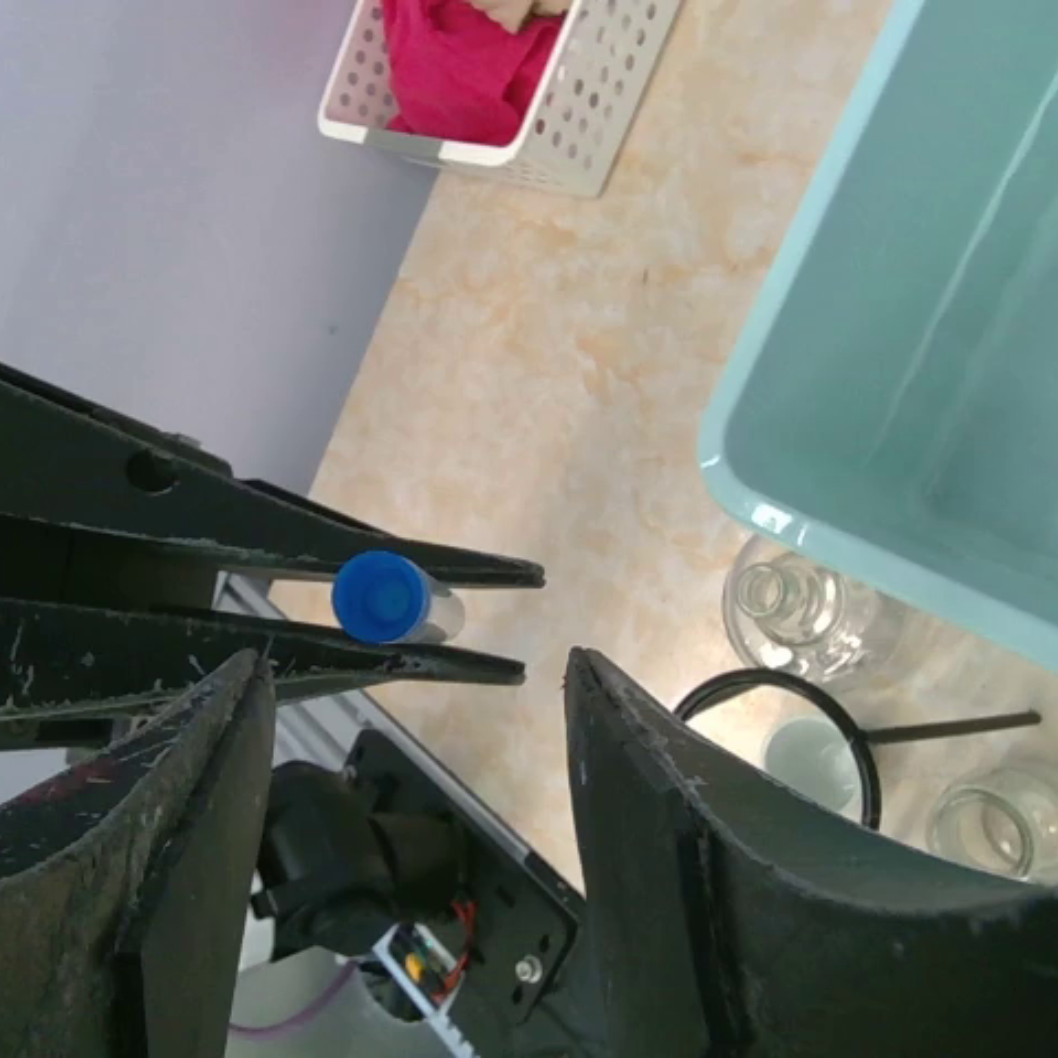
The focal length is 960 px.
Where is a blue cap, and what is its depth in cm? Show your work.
Pixel: (384, 596)
Endpoints: (331, 597), (428, 597)
Apparent span = 428 - 331 = 97 px
True span: about 1.6 cm
Distance from the camera = focal length * true span / apparent span = 960 * 1.6 / 97 = 15.8 cm
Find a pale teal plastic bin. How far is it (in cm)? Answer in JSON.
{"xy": [1045, 413], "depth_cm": 38.9}
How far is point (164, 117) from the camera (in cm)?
60.4
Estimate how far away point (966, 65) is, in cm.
33.1
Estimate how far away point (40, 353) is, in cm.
61.9
